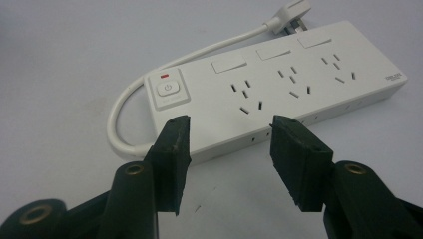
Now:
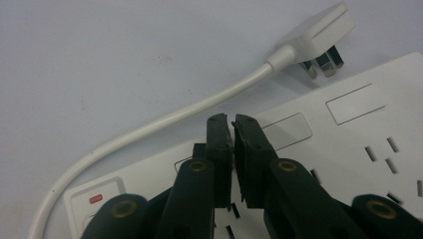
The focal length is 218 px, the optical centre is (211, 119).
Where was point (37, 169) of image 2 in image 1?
[115, 82]
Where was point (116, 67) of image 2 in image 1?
[171, 33]
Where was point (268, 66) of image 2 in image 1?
[265, 25]
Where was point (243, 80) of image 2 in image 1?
[251, 31]
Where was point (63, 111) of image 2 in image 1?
[135, 53]
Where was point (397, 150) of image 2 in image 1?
[339, 59]
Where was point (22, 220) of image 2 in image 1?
[103, 108]
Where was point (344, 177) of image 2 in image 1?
[310, 70]
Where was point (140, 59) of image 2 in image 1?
[186, 30]
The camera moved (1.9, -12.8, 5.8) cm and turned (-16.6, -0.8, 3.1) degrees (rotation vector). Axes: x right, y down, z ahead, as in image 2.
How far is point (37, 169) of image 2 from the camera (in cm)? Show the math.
In image 1: (115, 82)
Lens distortion: small
Without the rotation = (115, 82) rotated by (16.6, 0.8, -3.1) degrees = (106, 18)
Parallax in y = 18 - 169 = -151 px
Pixels from centre = 18 - 119 = -101 px
Depth = (focal length · move down - pixels from centre · move ahead) / parallax = (218 · (-12.8) - (-101) · 5.8) / (-151) = (-2790.4 - (-585.8)) / (-151) = -2204.6 / (-151) = 14.6 cm
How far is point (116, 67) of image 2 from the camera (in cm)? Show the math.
In image 1: (171, 33)
Lens distortion: small
Without the rotation = (171, 33) rotated by (16.6, 0.8, -3.1) degrees = (160, -49)
Parallax in y = -49 - 67 = -116 px
Pixels from centre = -49 - 119 = -168 px
Depth = (focal length · move down - pixels from centre · move ahead) / parallax = (218 · (-12.8) - (-168) · 5.8) / (-116) = (-2790.4 - (-974.4)) / (-116) = -1816 / (-116) = 15.7 cm
